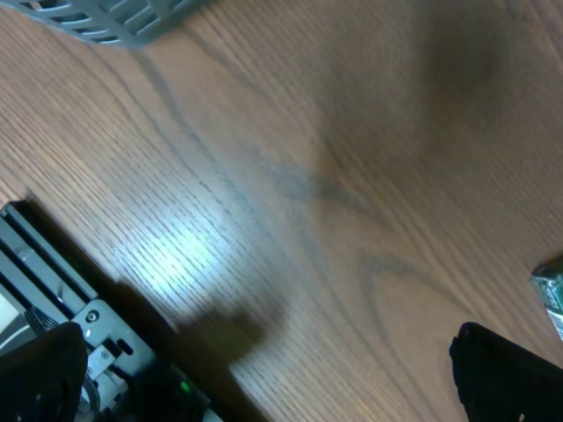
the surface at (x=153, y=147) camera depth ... 32 centimetres
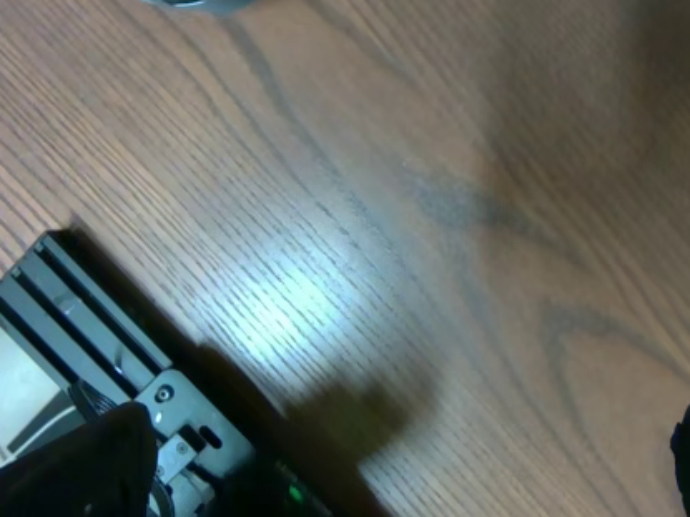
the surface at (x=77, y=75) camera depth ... 34 centimetres
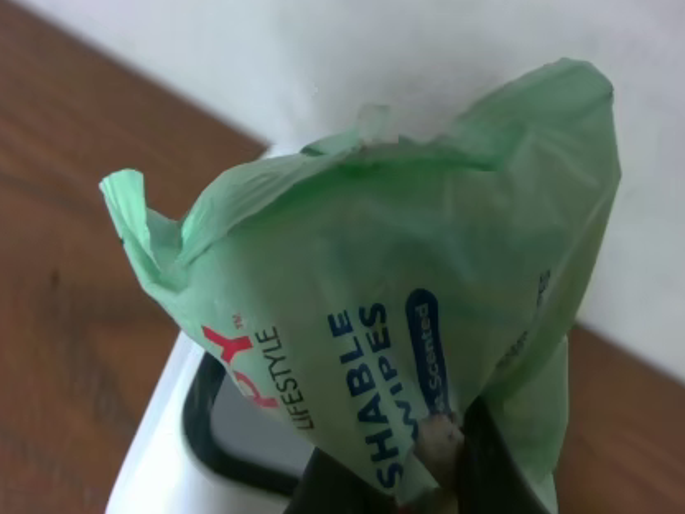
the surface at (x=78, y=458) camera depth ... 18 centimetres
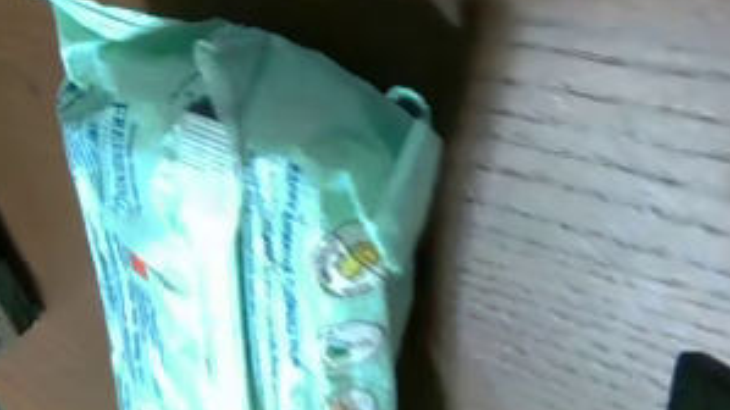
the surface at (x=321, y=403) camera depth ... 14 centimetres
